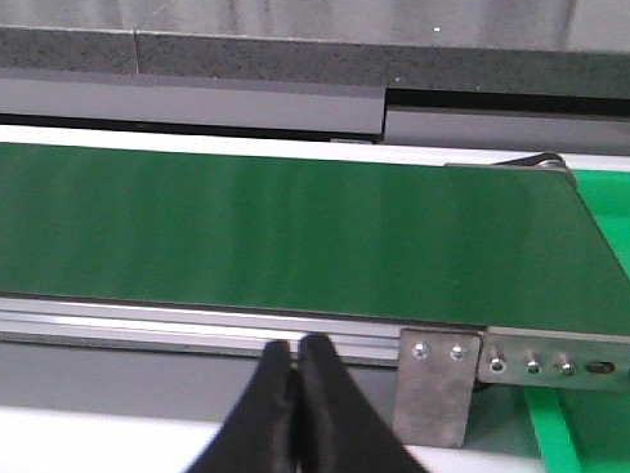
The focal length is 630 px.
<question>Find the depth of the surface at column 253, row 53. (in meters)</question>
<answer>0.532 m.</answer>
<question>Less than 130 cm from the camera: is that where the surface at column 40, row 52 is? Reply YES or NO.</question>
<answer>YES.</answer>
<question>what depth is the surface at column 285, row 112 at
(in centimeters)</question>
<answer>57.7 cm.</answer>
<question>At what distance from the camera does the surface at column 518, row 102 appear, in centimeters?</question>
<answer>56.9 cm.</answer>
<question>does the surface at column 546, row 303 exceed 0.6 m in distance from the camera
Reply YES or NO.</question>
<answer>NO.</answer>
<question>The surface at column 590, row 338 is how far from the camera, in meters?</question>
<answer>0.267 m.</answer>
